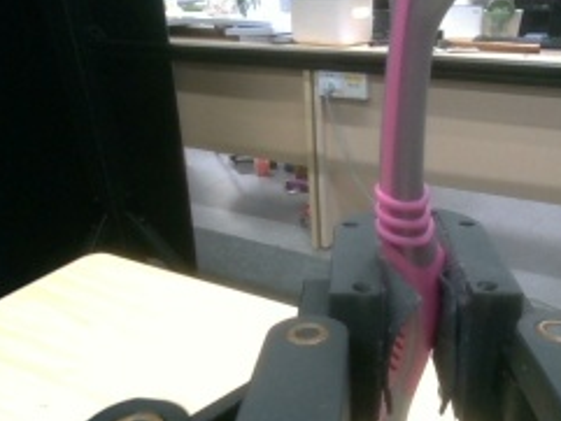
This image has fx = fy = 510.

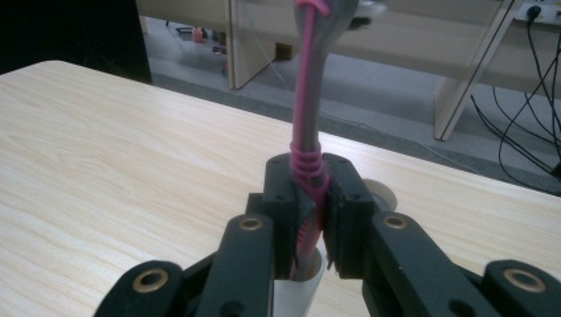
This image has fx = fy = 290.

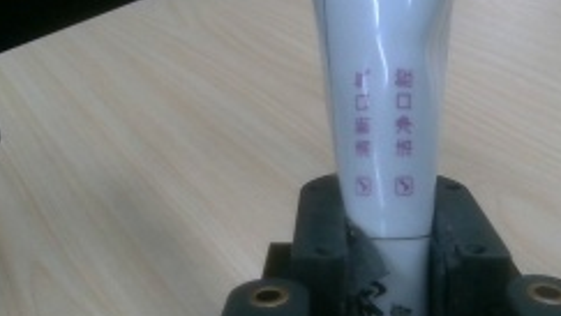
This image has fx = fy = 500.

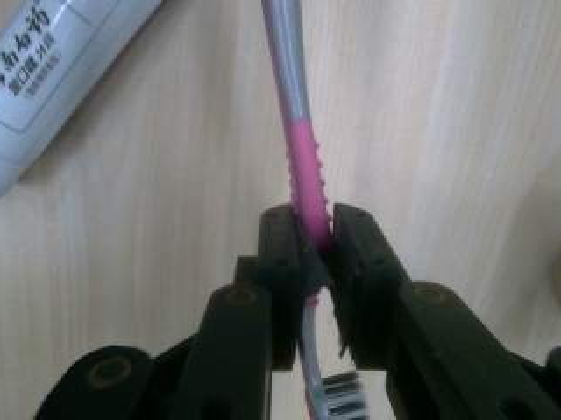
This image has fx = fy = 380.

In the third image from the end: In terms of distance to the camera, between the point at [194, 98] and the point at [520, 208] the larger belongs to the point at [194, 98].
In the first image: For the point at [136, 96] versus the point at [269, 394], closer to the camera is the point at [269, 394].
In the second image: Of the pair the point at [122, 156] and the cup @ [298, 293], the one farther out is the point at [122, 156].
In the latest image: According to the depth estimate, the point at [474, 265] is 0.18 metres from the camera.
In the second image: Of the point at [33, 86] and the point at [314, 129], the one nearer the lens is the point at [314, 129].
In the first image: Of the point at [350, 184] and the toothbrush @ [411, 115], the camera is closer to the toothbrush @ [411, 115].
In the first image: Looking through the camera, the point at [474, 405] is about 0.08 metres away.
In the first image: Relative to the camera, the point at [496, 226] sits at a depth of 1.90 metres.
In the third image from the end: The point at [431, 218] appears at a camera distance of 0.26 metres.
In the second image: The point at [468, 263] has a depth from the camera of 0.23 metres.
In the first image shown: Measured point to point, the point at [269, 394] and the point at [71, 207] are 1.58 metres apart.
